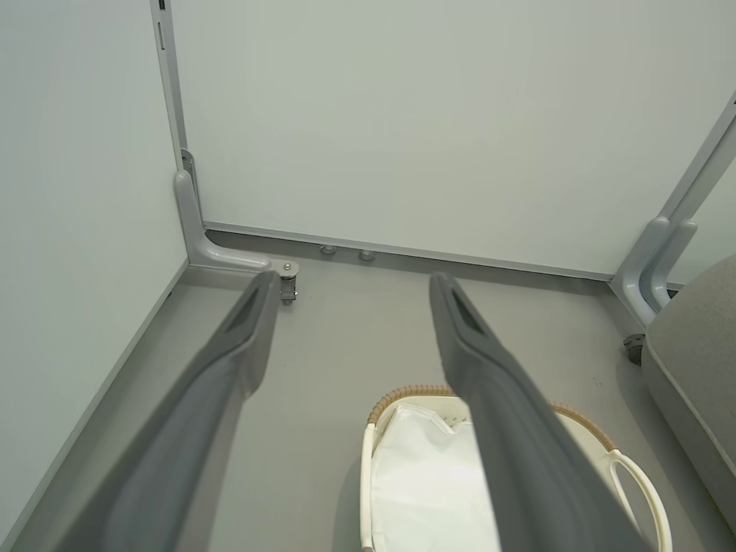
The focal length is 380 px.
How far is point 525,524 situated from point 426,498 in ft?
1.521

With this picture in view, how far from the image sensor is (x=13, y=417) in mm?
332

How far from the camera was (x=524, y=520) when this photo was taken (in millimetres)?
68

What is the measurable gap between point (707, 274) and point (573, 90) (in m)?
0.376

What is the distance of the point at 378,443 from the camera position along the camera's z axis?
1.541 feet

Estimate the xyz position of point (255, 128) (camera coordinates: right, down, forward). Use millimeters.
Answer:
(-217, -287, 723)

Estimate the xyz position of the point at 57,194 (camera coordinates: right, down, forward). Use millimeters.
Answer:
(-326, -87, 370)

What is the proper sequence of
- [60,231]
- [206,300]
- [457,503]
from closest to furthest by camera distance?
[60,231] → [457,503] → [206,300]

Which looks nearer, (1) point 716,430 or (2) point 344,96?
(1) point 716,430

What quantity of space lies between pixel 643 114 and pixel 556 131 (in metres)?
0.153

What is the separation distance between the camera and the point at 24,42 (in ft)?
0.994

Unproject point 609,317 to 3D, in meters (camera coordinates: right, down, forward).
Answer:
(0.574, 0.097, 0.910)

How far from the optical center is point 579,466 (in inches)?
2.72

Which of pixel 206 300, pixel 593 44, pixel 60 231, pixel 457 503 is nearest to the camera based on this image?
pixel 60 231

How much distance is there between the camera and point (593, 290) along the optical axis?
38.88 inches

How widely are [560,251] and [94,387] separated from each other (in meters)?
0.923

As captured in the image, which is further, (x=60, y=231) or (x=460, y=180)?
(x=460, y=180)

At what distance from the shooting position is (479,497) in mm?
477

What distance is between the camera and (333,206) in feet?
2.686

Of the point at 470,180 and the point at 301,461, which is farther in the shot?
the point at 470,180

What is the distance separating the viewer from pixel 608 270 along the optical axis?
2.965 ft

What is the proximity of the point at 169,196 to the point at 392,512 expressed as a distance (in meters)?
0.595

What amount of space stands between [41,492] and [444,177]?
0.796 m
